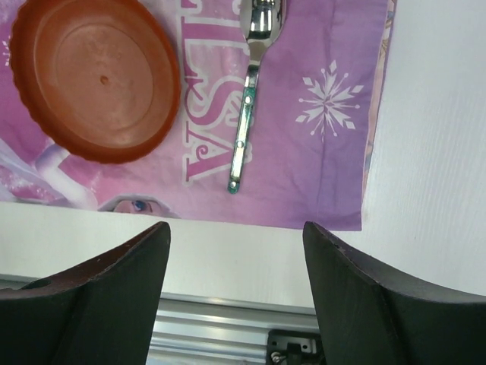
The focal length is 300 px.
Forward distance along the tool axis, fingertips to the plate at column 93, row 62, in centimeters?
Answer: 21.2 cm
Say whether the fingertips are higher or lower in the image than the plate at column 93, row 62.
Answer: lower
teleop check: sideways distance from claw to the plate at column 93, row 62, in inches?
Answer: 5.9 in to the left
